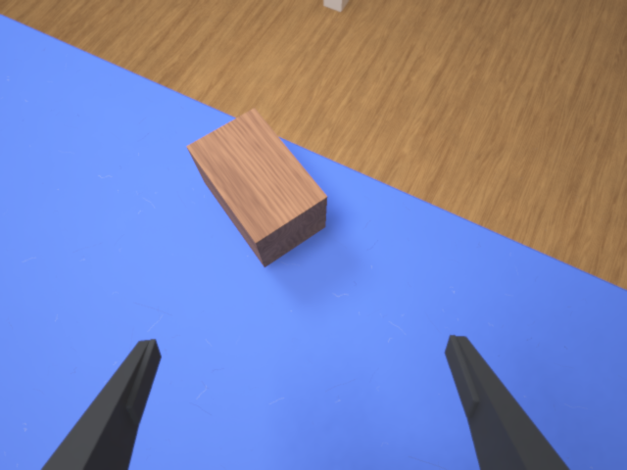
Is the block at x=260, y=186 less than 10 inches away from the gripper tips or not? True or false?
True
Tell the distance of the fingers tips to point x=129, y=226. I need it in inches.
Around 6.9 inches
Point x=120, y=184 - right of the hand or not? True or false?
False
